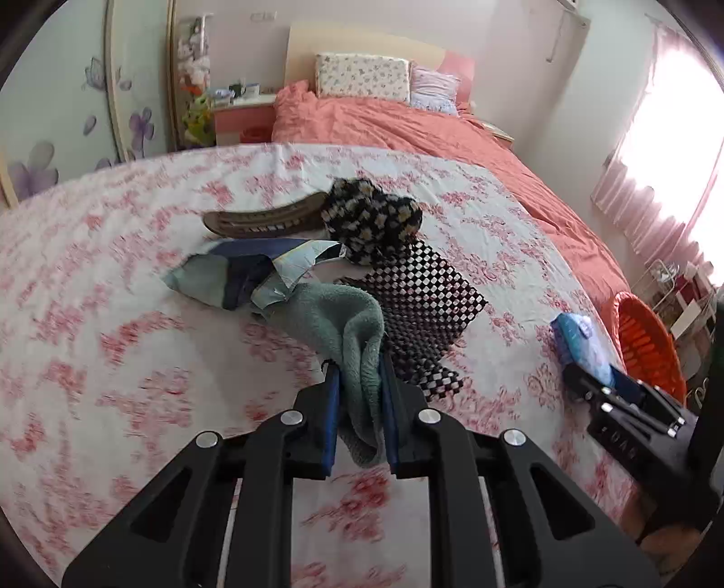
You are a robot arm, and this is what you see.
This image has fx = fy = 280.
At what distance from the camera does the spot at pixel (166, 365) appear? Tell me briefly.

Estimated at 0.131m.

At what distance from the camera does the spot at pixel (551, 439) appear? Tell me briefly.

Estimated at 0.139m.

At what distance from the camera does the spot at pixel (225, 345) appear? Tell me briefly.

Estimated at 0.148m.

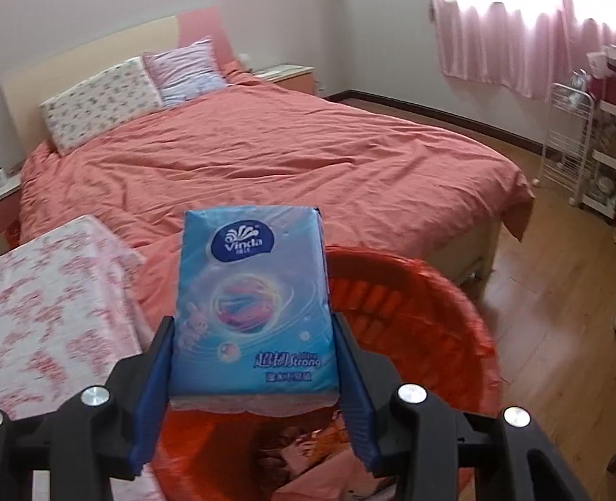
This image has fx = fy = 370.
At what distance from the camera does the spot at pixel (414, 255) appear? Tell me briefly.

Estimated at 0.787m.

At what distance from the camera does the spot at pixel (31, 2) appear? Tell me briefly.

Estimated at 1.328m.

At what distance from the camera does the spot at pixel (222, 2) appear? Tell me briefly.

Estimated at 2.077m.

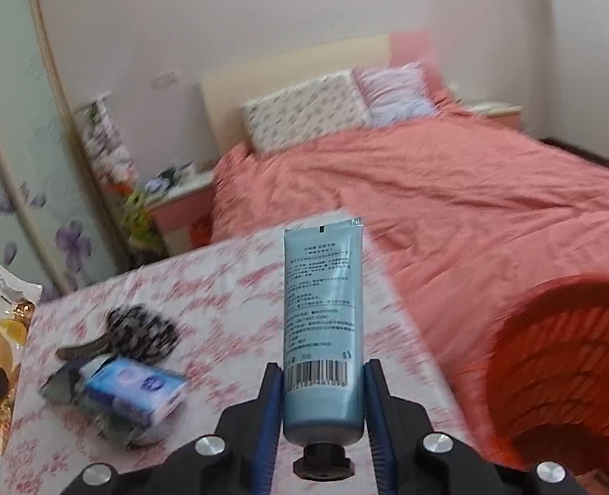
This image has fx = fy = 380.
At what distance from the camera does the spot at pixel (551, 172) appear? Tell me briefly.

Estimated at 1.097m.

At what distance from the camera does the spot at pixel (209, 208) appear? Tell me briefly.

Estimated at 2.047m.

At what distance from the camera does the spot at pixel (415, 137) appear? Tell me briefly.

Estimated at 1.737m.

